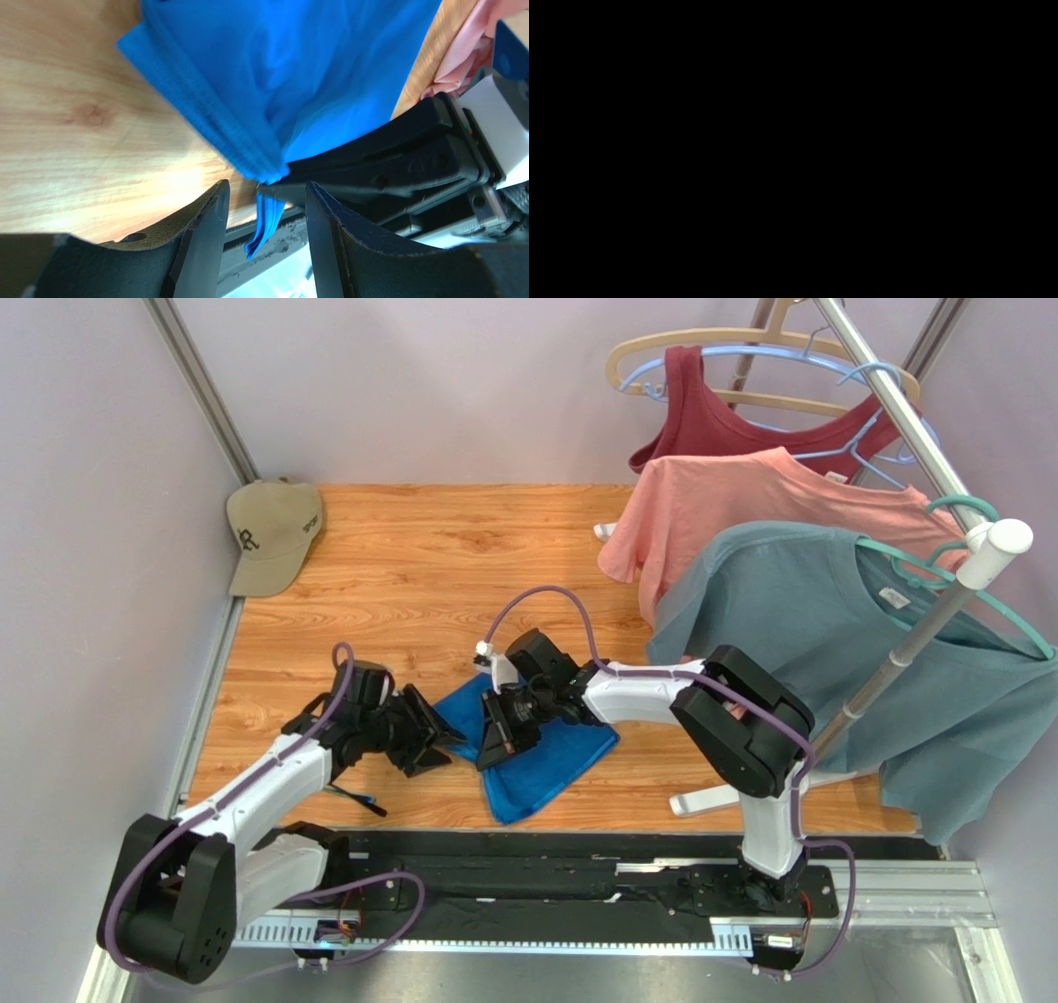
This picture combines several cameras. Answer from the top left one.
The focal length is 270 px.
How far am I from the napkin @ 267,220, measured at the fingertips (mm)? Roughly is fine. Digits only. 77
